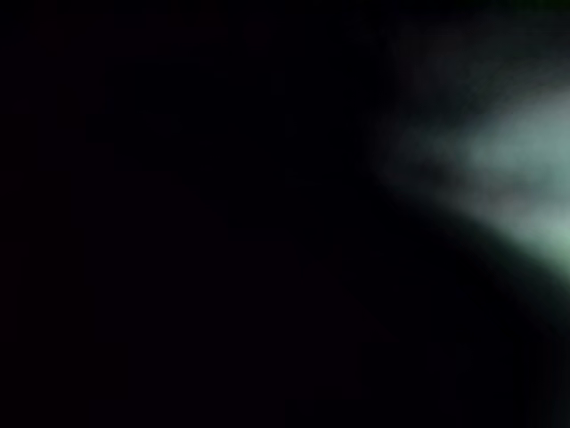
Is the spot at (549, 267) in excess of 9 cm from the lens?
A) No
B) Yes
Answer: A
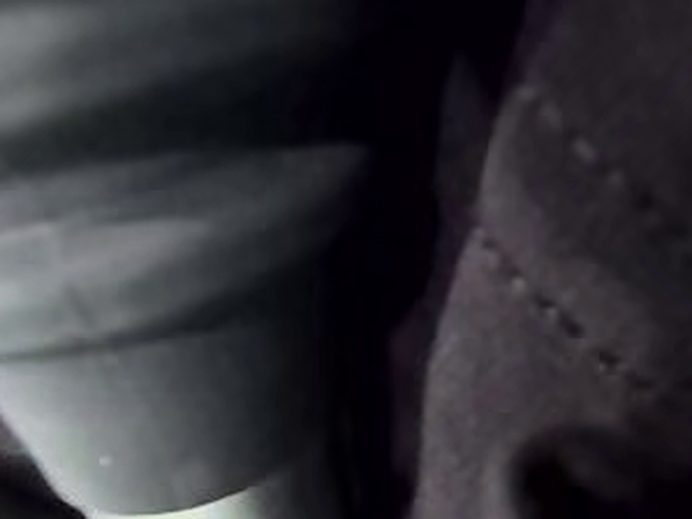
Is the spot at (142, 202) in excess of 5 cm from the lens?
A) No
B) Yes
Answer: B
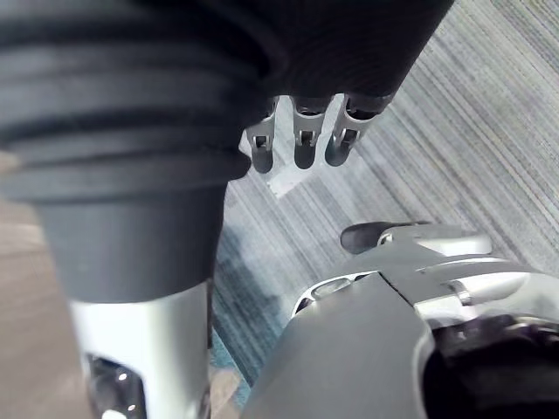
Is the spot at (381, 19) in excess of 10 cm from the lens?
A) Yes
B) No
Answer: B
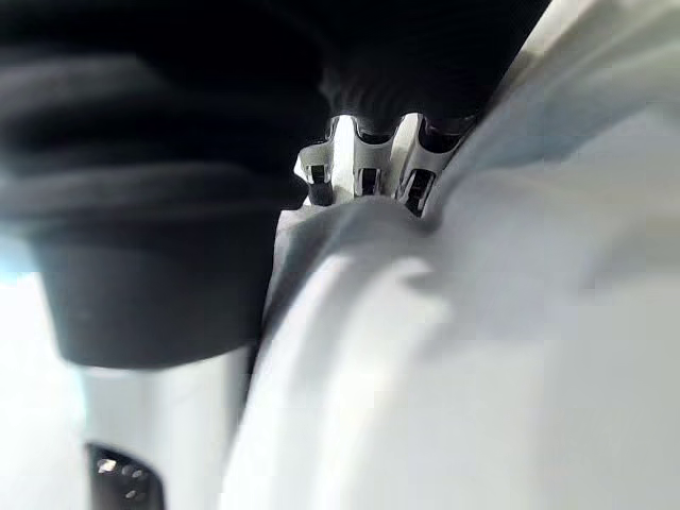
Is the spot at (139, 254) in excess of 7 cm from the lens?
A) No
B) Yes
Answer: A
